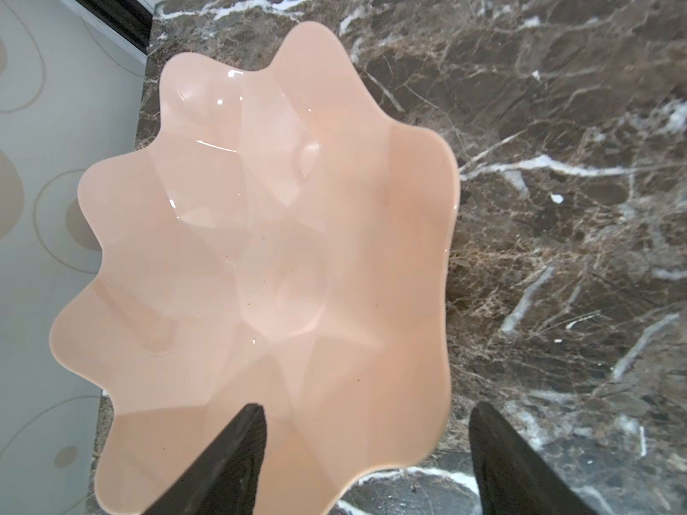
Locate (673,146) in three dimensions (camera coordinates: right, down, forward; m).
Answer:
(0.171, -0.054, 0.135)

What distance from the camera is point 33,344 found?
0.295m

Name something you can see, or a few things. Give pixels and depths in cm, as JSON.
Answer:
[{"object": "pink bowl", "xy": [269, 224], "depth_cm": 22.6}]

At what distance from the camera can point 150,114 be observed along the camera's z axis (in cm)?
30.3

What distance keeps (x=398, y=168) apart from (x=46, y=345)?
14.56 inches

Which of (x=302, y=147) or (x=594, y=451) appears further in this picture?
(x=302, y=147)

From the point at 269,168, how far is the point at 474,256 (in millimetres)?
152

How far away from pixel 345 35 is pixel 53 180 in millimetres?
308

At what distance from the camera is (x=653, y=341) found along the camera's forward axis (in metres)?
0.130

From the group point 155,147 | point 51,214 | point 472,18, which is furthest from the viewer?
point 51,214

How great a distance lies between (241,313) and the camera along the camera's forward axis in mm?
230

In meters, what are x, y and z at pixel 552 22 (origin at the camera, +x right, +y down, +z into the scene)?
(0.128, -0.134, 0.165)

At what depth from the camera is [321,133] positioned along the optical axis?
0.183 meters

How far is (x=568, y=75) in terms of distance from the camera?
15.8 centimetres

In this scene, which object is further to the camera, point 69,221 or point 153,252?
point 69,221

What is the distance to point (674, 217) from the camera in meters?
0.132

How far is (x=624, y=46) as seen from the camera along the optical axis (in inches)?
5.84
